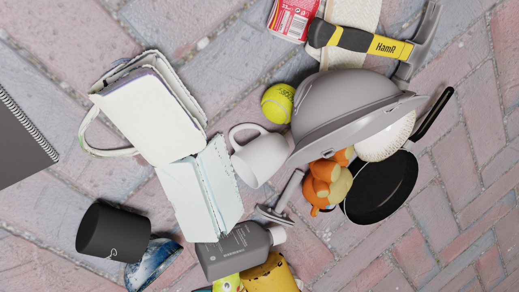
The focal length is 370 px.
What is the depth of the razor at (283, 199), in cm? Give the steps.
Opposite edges: (296, 168), (285, 225)
Physical span across the view ~ 11.6 cm
Span in the image = sqrt((296 - 285)**2 + (225 - 168)**2) = 58 px
Depth = focal length * physical span / span in the image = 370 * 11.6 / 58 = 74.0 cm
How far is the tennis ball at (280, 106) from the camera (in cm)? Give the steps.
Opposite edges: (279, 83), (279, 124)
Physical span across the view ~ 6.8 cm
Span in the image = 124 - 83 = 41 px
Depth = focal length * physical span / span in the image = 370 * 6.8 / 41 = 61.4 cm
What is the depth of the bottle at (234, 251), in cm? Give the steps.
Opposite edges: (199, 262), (285, 231)
Physical span across the view ~ 17.8 cm
Span in the image = sqrt((285 - 199)**2 + (262 - 231)**2) = 91 px
Depth = focal length * physical span / span in the image = 370 * 17.8 / 91 = 72.4 cm
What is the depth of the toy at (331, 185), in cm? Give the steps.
Opposite edges: (353, 145), (313, 217)
Physical span across the view ~ 15.8 cm
Span in the image = sqrt((353 - 313)**2 + (217 - 145)**2) = 82 px
Depth = focal length * physical span / span in the image = 370 * 15.8 / 82 = 71.3 cm
